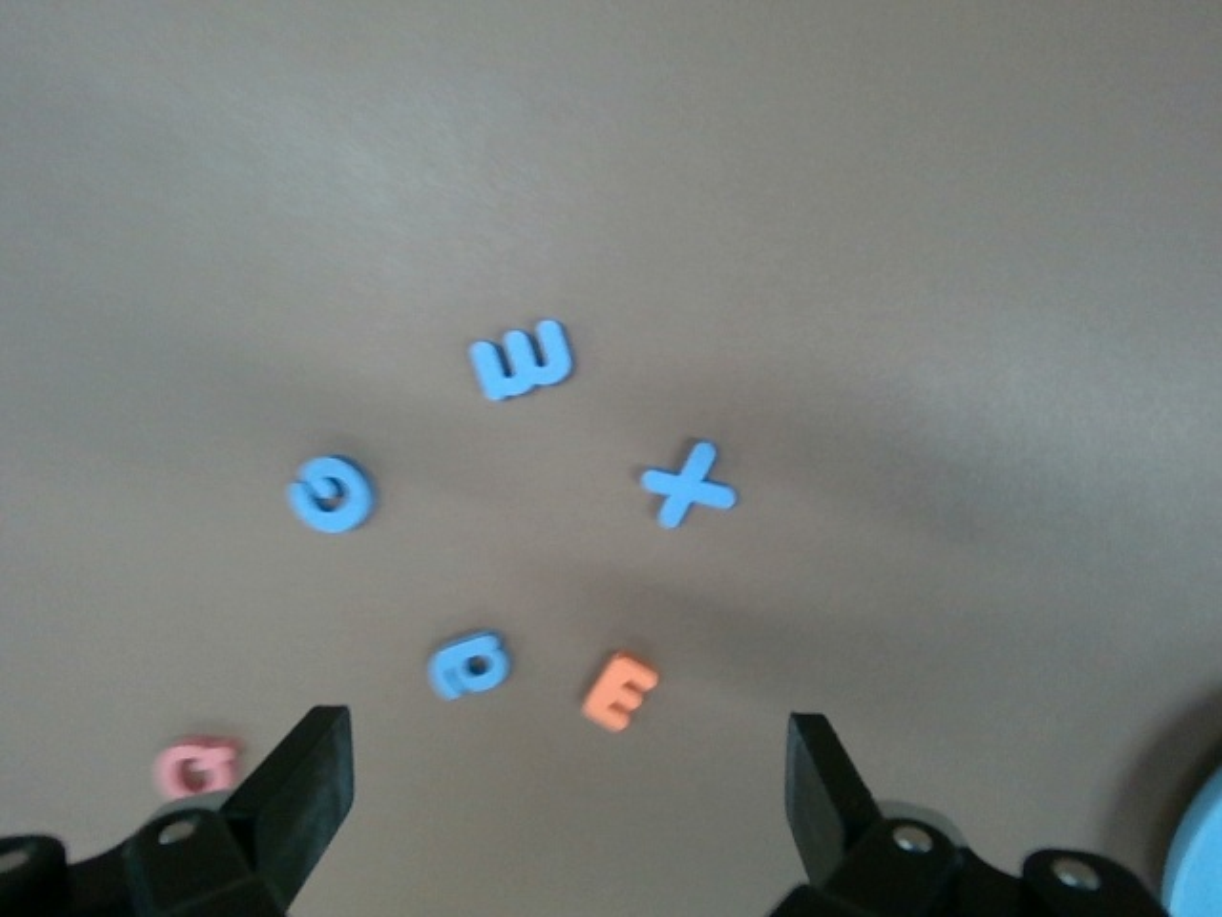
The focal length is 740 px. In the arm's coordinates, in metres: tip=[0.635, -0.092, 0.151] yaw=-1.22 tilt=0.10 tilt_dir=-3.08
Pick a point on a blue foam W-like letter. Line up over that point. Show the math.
Blue foam W-like letter: pixel (524, 371)
Spot straight below the gripper: (602, 547)
Error right in the picture ≈ -0.030 m
Error up in the picture ≈ 0.076 m
Picture right, in the arm's axes = (cos(yaw), sin(yaw)) = (cos(-1.22), sin(-1.22)) = (0.344, -0.939)
Picture up, in the arm's axes = (-sin(yaw), cos(yaw)) = (0.939, 0.344)
Move = error right × picture right + error up × picture up = -0.030 × (0.344, -0.939) + 0.076 × (0.939, 0.344) = (0.061, 0.054) m
Target = tip + move = (0.635, -0.092) + (0.061, 0.054) = (0.696, -0.038) m
Length of the move = √(0.061² + 0.054²) = 0.081 m
Lined up before the move (within 0.02 m)? 0.081 ≥ 0.02, so no
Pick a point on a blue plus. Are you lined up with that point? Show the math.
Blue plus: pixel (680, 488)
Spot straight below the gripper: (602, 547)
Error right in the picture ≈ 0.032 m
Error up in the picture ≈ 0.027 m
Picture right, in the arm's axes = (cos(yaw), sin(yaw)) = (cos(-1.22), sin(-1.22)) = (0.344, -0.939)
Picture up, in the arm's axes = (-sin(yaw), cos(yaw)) = (0.939, 0.344)
Move = error right × picture right + error up × picture up = 0.032 × (0.344, -0.939) + 0.027 × (0.939, 0.344) = (0.036, -0.021) m
Target = tip + move = (0.635, -0.092) + (0.036, -0.021) = (0.671, -0.113) m
Length of the move = √(0.036² + (-0.021)²) = 0.042 m
Lined up (within 0.02 m)? 0.042 ≥ 0.02, so no
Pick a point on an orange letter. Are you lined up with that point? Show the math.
Orange letter: pixel (625, 679)
Spot straight below the gripper: (602, 547)
Error right in the picture ≈ 0.008 m
Error up in the picture ≈ -0.057 m
Picture right, in the arm's axes = (cos(yaw), sin(yaw)) = (cos(-1.22), sin(-1.22)) = (0.344, -0.939)
Picture up, in the arm's axes = (-sin(yaw), cos(yaw)) = (0.939, 0.344)
Move = error right × picture right + error up × picture up = 0.008 × (0.344, -0.939) + (-0.057) × (0.939, 0.344) = (-0.051, -0.027) m
Target = tip + move = (0.635, -0.092) + (-0.051, -0.027) = (0.584, -0.119) m
Length of the move = √((-0.051)² + (-0.027)²) = 0.058 m
Lined up (within 0.02 m)? 0.058 ≥ 0.02, so no
